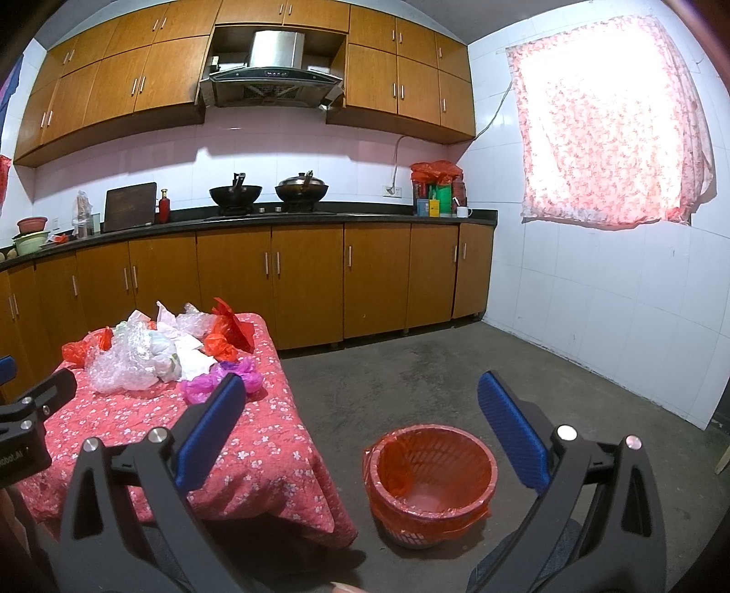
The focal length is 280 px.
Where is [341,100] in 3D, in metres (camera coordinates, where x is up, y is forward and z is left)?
(1.258, 1.463, 0.139)

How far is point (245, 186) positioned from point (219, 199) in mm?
179

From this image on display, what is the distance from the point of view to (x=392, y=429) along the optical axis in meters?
0.988

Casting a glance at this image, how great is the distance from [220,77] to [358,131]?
3.696 feet

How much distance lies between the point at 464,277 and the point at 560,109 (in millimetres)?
1378

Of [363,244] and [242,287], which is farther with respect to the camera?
[363,244]

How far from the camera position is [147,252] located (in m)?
1.041

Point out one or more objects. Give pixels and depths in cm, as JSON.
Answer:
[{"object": "orange bin", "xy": [431, 475], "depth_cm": 62.8}]

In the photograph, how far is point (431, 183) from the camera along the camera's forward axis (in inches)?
79.05

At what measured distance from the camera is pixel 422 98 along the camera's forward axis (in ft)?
5.256

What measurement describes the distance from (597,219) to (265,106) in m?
2.235

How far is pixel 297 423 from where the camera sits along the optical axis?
346 mm

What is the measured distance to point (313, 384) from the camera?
50.40 inches

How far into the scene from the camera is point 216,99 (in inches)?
50.21

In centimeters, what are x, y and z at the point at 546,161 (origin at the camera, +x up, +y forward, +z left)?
(86.1, 133.8, -115.8)

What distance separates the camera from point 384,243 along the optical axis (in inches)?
61.00

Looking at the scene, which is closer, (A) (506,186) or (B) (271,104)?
(B) (271,104)

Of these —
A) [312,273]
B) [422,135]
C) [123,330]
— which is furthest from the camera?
[422,135]
